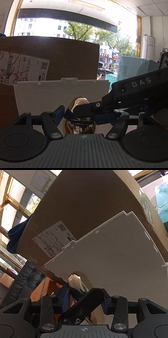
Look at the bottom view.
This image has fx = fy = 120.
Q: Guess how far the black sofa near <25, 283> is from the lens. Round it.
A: That's 176 centimetres.
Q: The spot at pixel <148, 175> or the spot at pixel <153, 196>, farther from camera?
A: I think the spot at pixel <148, 175>.
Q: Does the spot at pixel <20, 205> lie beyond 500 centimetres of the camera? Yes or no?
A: no
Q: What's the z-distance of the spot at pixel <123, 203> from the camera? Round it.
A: Looks like 16 centimetres.
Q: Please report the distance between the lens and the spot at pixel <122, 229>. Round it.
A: 13 centimetres, roughly.
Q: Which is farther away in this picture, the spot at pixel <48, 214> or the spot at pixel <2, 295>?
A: The spot at pixel <2, 295> is the farther one.
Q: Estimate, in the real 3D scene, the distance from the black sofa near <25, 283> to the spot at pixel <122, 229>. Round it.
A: roughly 197 centimetres
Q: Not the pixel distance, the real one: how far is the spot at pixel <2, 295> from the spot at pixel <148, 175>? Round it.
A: About 659 centimetres apart.
